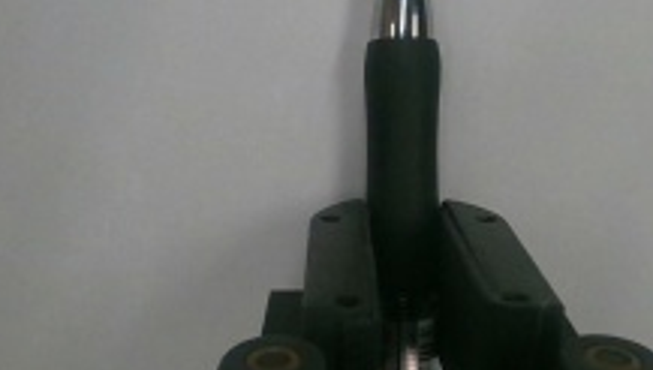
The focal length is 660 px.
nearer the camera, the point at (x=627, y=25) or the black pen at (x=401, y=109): The black pen at (x=401, y=109).
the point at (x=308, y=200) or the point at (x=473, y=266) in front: The point at (x=473, y=266).
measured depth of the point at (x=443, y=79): 4.2 inches.
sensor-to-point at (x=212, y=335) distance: 4.2 inches.
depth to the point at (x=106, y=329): 4.1 inches.
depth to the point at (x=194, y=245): 4.2 inches.
